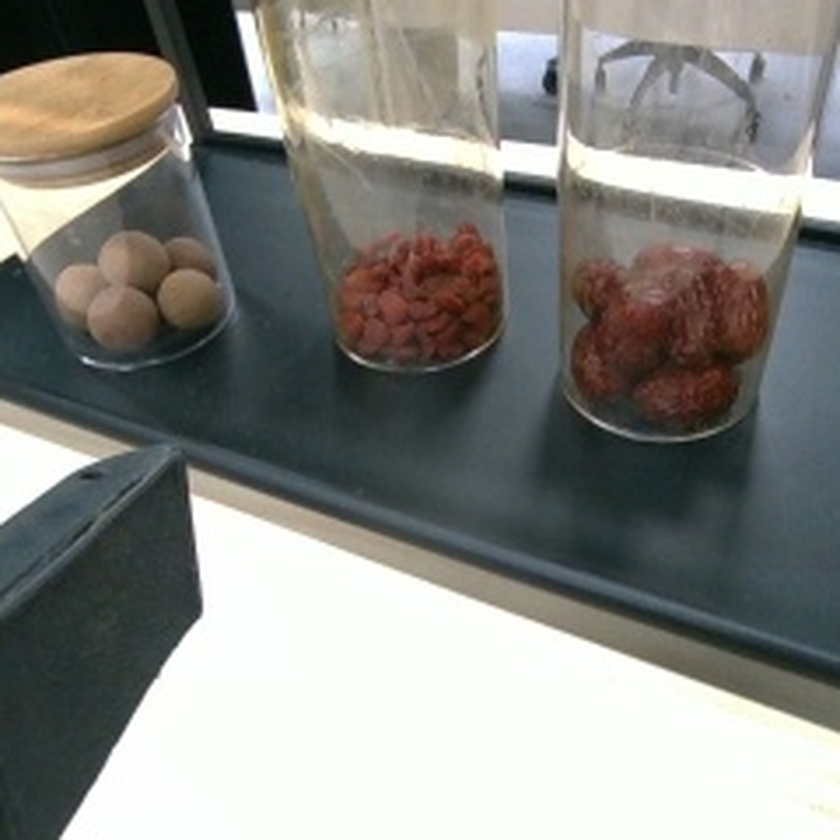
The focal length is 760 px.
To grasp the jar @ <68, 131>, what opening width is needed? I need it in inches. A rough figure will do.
2
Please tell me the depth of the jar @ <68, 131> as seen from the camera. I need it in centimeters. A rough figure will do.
21
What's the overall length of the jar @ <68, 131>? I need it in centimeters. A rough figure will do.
10
